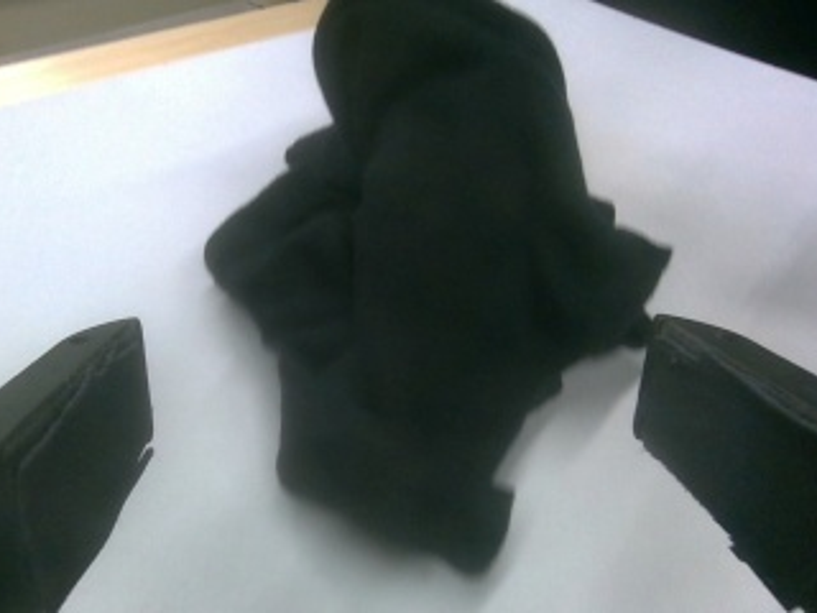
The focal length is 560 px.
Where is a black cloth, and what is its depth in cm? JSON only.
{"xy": [432, 272], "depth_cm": 17.0}
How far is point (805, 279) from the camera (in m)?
0.265
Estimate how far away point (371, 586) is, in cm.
16.0
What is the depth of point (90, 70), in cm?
40.6
